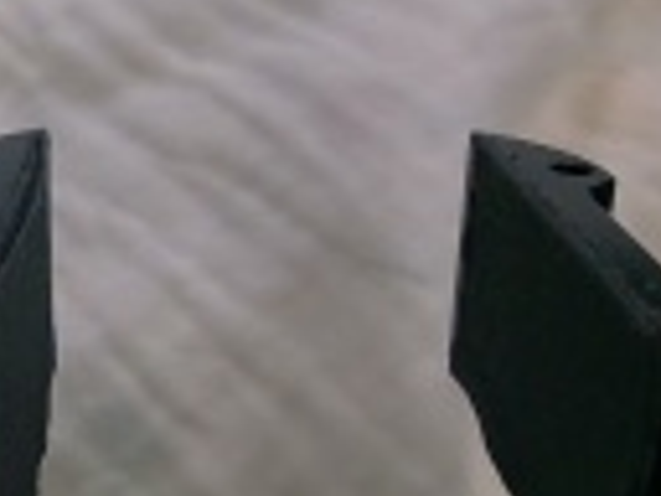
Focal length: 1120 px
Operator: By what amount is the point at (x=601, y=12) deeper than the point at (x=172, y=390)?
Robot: Approx. 56 mm.
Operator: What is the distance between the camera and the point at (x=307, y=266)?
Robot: Approx. 175 mm.
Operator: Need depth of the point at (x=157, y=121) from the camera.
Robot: Approx. 181 mm.
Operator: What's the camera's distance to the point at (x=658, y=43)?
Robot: Approx. 215 mm.
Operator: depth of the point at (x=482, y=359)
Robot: Approx. 105 mm.
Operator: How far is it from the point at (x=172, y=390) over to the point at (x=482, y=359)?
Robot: Approx. 65 mm.
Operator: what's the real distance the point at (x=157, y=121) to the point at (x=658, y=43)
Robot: Approx. 96 mm.
